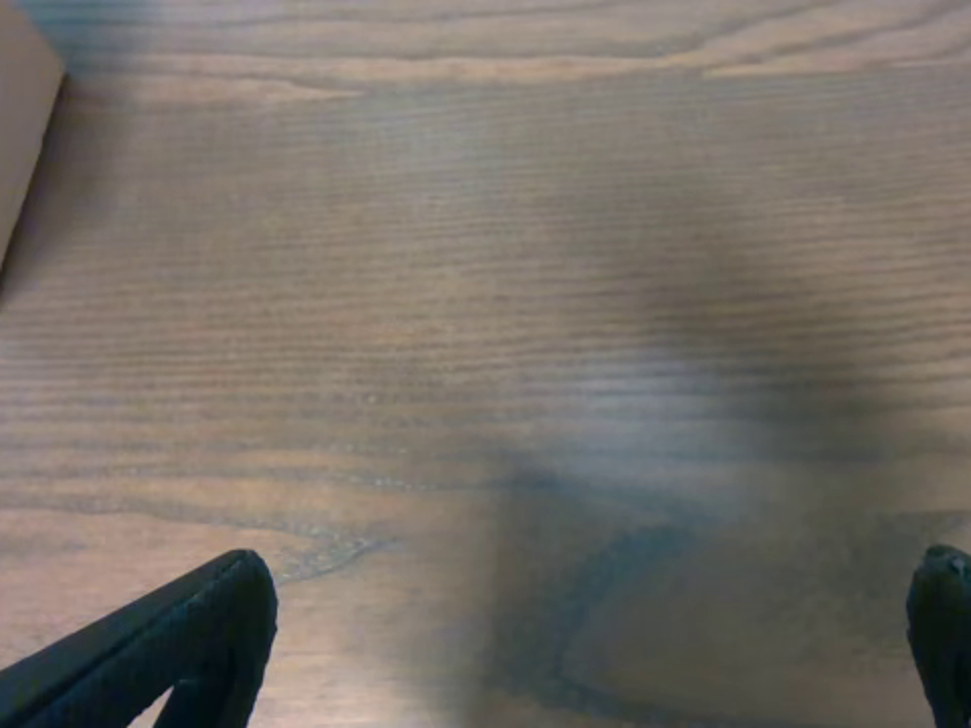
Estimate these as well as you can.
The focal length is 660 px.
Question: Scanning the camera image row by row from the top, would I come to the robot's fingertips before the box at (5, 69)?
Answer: No

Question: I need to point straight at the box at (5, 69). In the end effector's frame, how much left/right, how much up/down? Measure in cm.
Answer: Left by 21.9 centimeters, then up by 6.9 centimeters

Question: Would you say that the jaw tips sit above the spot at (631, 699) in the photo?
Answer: Yes

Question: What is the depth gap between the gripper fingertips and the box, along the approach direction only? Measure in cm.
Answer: 19.4 centimeters

